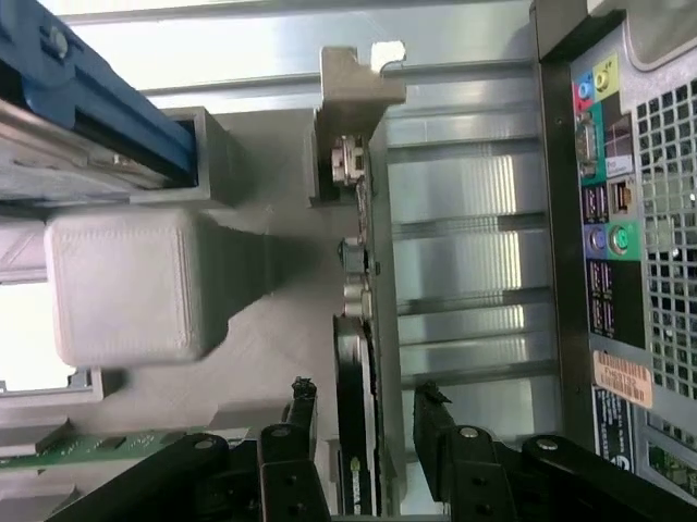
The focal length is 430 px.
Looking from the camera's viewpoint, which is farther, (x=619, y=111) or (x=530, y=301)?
(x=530, y=301)

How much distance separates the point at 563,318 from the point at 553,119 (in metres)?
0.10

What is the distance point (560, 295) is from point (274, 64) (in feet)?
0.60

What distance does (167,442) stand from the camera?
20.4 centimetres

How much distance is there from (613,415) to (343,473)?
0.15 meters

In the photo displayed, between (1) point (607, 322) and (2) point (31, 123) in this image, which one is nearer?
(2) point (31, 123)

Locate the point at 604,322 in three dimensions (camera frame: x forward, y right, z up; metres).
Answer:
(0.198, 0.120, -0.026)

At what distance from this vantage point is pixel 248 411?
8.53 inches

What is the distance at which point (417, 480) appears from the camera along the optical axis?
9.07 inches

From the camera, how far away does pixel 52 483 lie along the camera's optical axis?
214 mm

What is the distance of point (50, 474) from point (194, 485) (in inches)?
7.26

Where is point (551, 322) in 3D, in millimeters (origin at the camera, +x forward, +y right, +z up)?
(224, 107, -30)

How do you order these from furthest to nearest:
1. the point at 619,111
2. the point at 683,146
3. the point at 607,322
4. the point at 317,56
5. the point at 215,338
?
the point at 317,56, the point at 607,322, the point at 619,111, the point at 683,146, the point at 215,338

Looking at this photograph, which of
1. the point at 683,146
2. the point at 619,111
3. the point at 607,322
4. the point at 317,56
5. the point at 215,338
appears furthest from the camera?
the point at 317,56

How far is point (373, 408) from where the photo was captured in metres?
0.14

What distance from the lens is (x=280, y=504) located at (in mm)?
75

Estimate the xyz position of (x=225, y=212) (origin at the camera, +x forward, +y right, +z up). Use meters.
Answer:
(0.215, -0.061, 0.027)

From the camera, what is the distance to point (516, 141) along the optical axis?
222 mm

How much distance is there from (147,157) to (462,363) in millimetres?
177

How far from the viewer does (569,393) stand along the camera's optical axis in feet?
0.70

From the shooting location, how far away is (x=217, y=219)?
215mm

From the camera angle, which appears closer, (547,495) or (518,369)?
(547,495)

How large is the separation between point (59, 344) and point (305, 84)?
0.593 ft
